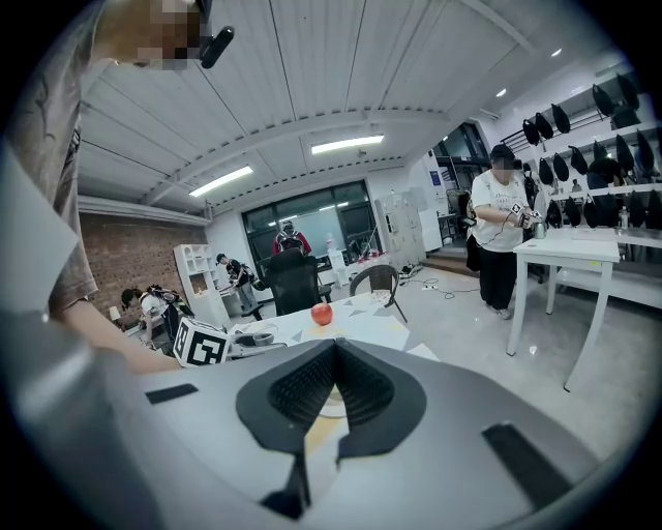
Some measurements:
Give the range difference of the spot at pixel (x=218, y=297) relative to the spot at pixel (x=357, y=142). [centimetres] Say it as you would aloud.
Answer: eighty centimetres
Report the depth value at the spot at pixel (x=229, y=239). [centimetres] Say it as you would aloud.
Answer: three hundred sixty-five centimetres
Does the spot at pixel (x=228, y=209) appear closer to the camera than the spot at pixel (x=380, y=340) in this picture?
Answer: no
Can you tell how far the spot at pixel (x=211, y=319) is from the camera, in centimetres? Say it as you would aloud.
Answer: two hundred sixty-four centimetres
what depth is the spot at pixel (x=337, y=169) at
[centimetres] Say it as you would aloud.
Answer: three hundred sixty-three centimetres
